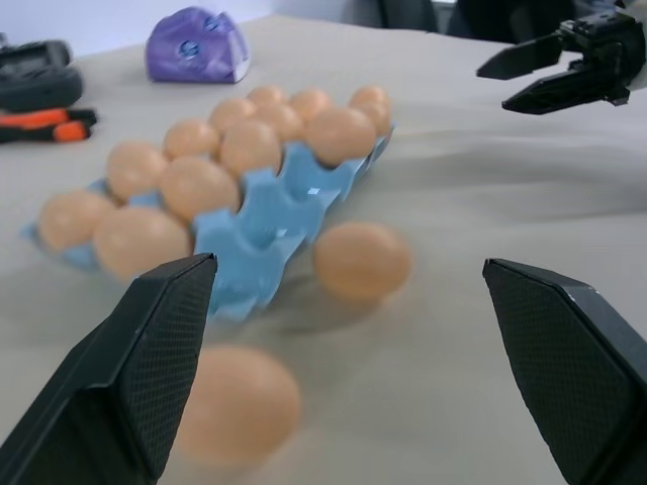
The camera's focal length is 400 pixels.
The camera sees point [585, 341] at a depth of 0.065 m.
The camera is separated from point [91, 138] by 0.383 m.
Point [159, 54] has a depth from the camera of 0.478 m.
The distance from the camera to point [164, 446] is 0.070 m.
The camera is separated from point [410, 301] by 0.213 m.
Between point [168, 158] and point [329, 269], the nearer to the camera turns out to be point [329, 269].
